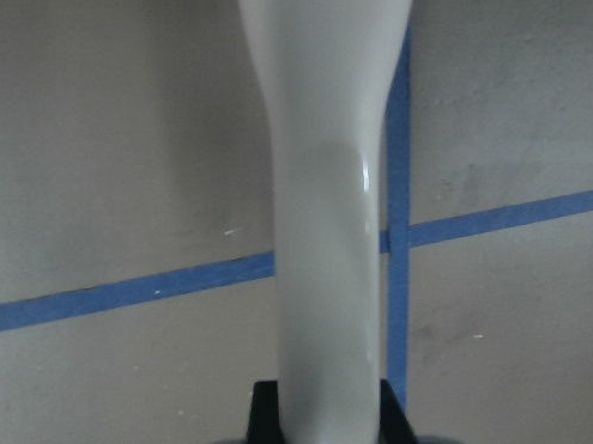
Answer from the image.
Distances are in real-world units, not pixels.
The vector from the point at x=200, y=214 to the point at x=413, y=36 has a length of 4 inches.
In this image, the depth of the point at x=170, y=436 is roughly 9 inches.
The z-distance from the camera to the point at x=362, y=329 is 5 inches.
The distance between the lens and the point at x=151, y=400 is 8 inches.
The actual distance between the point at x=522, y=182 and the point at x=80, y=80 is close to 7 inches.
